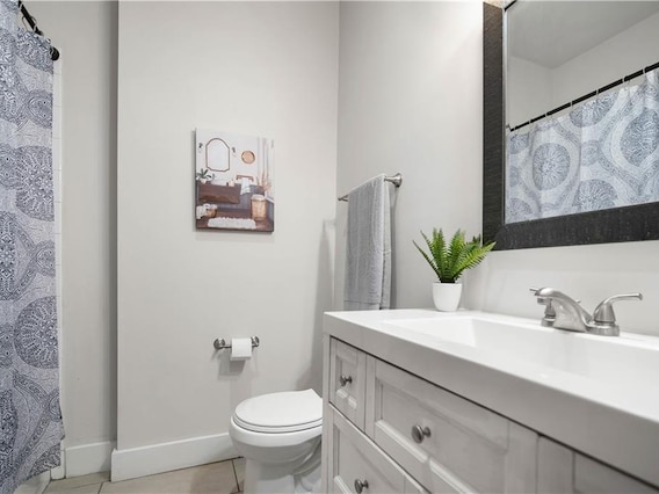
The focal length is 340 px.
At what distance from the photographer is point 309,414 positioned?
1.34 metres

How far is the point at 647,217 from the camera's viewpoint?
684mm

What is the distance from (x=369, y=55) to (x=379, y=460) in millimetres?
1811

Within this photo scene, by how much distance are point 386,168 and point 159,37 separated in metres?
1.37

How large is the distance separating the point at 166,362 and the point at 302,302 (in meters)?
0.78

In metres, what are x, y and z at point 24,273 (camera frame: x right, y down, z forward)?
(-1.18, 0.10, 1.32)

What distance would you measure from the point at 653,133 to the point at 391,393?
2.49ft

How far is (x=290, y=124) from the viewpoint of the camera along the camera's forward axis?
2.04 metres

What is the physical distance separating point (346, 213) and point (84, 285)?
1429mm

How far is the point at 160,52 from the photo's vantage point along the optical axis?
5.83 ft

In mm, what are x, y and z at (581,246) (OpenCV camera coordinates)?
(600, -1, 811)

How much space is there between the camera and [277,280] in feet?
6.51

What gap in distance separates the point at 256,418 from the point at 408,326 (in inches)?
30.7

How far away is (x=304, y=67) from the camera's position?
2077 millimetres

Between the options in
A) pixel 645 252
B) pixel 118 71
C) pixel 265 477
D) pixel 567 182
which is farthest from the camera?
pixel 118 71

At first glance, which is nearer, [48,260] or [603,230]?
[603,230]

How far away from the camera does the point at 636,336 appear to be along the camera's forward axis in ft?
2.22

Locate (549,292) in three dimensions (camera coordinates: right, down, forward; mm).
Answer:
(483, 101, 749)

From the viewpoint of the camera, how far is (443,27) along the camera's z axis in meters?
1.28

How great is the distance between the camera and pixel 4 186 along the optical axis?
1.15 metres

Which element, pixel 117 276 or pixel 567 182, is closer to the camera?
pixel 567 182

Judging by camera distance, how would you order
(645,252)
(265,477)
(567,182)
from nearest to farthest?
(645,252) → (567,182) → (265,477)

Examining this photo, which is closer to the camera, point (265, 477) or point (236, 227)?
point (265, 477)
